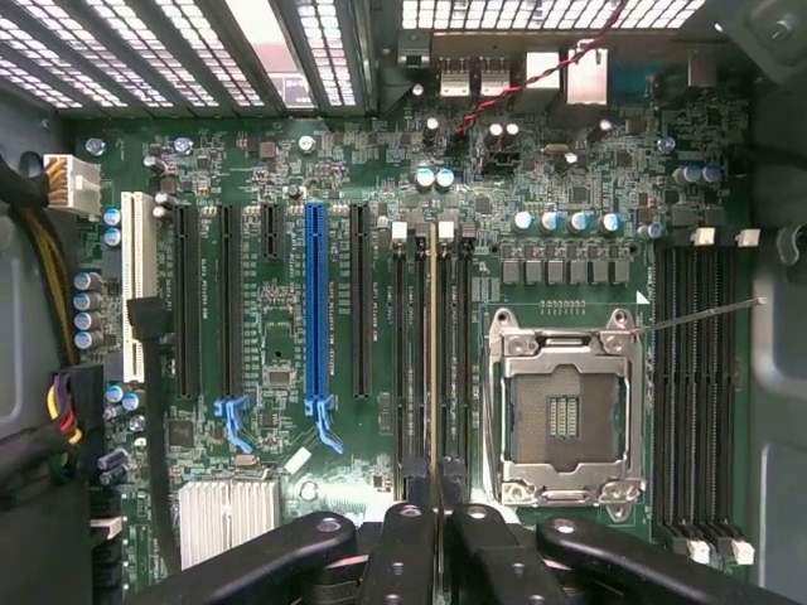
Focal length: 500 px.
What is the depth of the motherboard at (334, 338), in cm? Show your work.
True size ≈ 31.8 cm
Opposite edges: (82, 348), (746, 324)
Apparent size = √((746 − 82)² + (348 − 324)²) = 664 px
Distance from the camera = focal length × true size / apparent size = 500 × 31.8 / 664 = 23.9 cm
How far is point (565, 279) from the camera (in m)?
0.235
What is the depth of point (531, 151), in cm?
23.5
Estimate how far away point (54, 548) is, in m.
0.192
